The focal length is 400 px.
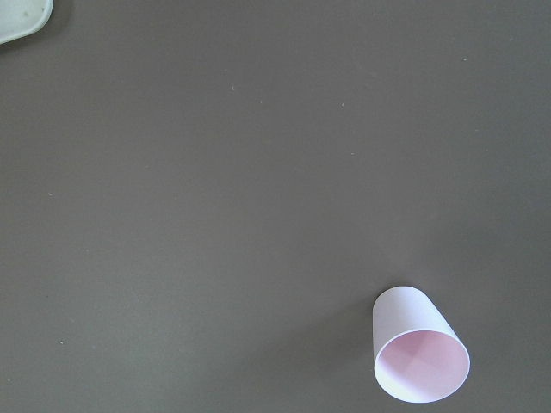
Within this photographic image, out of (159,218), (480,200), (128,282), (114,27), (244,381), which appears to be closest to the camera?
(114,27)

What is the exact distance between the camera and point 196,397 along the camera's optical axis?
0.469 metres

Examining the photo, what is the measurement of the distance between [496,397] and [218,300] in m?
0.321

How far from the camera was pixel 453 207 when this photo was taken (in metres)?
0.364

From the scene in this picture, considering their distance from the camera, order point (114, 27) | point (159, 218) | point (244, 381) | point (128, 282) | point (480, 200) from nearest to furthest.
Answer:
point (114, 27), point (480, 200), point (159, 218), point (128, 282), point (244, 381)

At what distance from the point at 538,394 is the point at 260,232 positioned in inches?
13.75

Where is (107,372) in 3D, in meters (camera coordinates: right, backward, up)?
(-0.198, -0.468, -0.193)

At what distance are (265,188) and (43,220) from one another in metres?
0.229

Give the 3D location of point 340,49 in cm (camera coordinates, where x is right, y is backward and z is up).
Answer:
(5.2, -32.5, 13.0)

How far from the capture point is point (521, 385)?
1.399ft

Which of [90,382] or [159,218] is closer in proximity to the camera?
[159,218]

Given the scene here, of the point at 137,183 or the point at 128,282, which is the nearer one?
the point at 137,183

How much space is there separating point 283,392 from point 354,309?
13.6 centimetres

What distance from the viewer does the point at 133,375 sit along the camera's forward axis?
1.530 ft

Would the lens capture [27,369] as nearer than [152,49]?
No

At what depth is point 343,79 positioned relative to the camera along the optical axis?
1.093ft

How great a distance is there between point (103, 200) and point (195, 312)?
0.490 feet

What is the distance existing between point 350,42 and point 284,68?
57 millimetres

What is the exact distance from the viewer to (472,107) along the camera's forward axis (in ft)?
1.091

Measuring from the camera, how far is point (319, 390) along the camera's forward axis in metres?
0.451

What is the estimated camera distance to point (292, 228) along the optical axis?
38.4cm

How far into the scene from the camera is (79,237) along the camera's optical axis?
0.407 metres

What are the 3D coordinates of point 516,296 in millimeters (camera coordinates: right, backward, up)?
(235, -390, -86)
